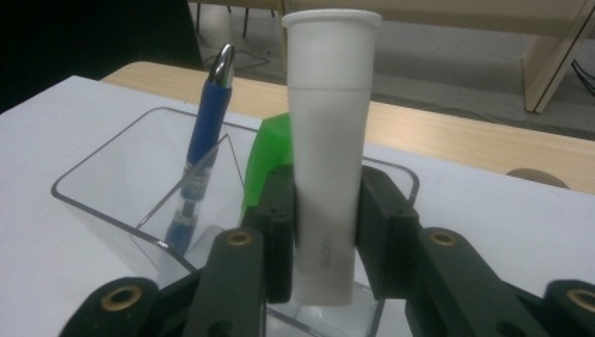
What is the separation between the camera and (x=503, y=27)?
127.1 centimetres

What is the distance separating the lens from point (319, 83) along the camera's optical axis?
0.074 metres

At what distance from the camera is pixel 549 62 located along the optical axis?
1.265 m

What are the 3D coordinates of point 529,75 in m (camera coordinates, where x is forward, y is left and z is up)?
(1.498, -1.152, 0.462)

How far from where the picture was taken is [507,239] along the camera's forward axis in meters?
0.199

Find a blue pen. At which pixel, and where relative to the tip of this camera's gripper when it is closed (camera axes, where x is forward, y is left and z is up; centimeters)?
(204, 141), offset (2.0, 4.9, 1.8)

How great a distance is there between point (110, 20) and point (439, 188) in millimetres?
1124

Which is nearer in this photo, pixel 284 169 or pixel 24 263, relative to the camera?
pixel 284 169

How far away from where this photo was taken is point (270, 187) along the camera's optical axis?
0.263 feet

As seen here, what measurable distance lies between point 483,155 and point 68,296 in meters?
0.348

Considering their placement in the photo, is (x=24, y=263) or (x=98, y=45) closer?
(x=24, y=263)

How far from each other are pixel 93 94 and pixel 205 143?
326 mm

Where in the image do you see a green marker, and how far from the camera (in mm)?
[264, 160], 94 mm

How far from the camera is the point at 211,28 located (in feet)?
7.629

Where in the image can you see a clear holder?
[105, 204]

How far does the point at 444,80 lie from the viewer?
5.456 ft

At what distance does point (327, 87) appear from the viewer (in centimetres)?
7.3

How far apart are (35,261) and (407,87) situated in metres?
1.694

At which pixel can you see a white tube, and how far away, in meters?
(330, 153), 0.074 meters

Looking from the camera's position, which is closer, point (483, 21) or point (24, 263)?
point (24, 263)

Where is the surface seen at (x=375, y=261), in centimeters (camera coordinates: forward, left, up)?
(7.4, -1.9, -2.3)
